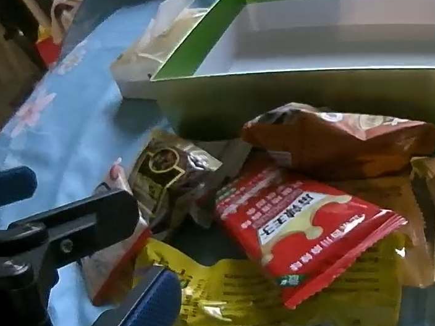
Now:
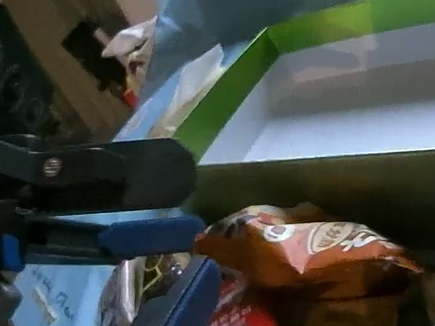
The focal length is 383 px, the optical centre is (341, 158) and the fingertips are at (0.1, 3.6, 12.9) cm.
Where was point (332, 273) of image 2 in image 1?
[377, 145]
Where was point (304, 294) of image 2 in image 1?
[335, 173]
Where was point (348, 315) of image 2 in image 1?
[373, 188]
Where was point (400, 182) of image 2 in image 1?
[393, 93]
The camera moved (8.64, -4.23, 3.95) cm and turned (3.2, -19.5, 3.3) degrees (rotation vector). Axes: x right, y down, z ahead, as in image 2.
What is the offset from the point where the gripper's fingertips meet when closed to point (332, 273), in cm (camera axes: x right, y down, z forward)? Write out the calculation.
Match in image 1: (377, 145)
Lens distortion: small
Corrected for the turn = (377, 145) rotated by (-3.2, 19.5, -3.3) degrees = (518, 160)
Disparity in x = 518 - 332 = 186 px
Pixels from centre = 518 - 341 = 177 px
Depth = (focal length × move right - pixels from centre × move ahead) / disparity = (383 × 8.64 - 177 × 3.95) / 186 = (3309.12 - 699.15) / 186 = 2609.97 / 186 = 14.0 cm
Right of the camera ≈ -0.3 cm
Down from the camera ≈ 4.4 cm
From the fingertips = (right, down, depth) - fingertips = (-0.3, 4.4, 14.0) - (0.1, 3.6, 12.9) = (-0.4, 0.8, 1.1) cm
Between the fingers? maybe
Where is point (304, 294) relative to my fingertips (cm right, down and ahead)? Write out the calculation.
Match in image 1: (335, 173)
Lens distortion: small
Corrected for the turn = (335, 173) rotated by (-3.2, 19.5, -3.3) degrees = (472, 193)
Disparity in x = 472 - 304 = 168 px
Pixels from centre = 472 - 341 = 131 px
Depth = (focal length × move right - pixels from centre × move ahead) / disparity = (383 × 8.64 - 131 × 3.95) / 168 = (3309.12 - 517.45) / 168 = 2791.67 / 168 = 16.6 cm
Right of the camera ≈ -1.7 cm
Down from the camera ≈ 6.2 cm
From the fingertips = (right, down, depth) - fingertips = (-1.7, 6.2, 16.6) - (0.1, 3.6, 12.9) = (-1.8, 2.6, 3.7) cm
Between the fingers? no
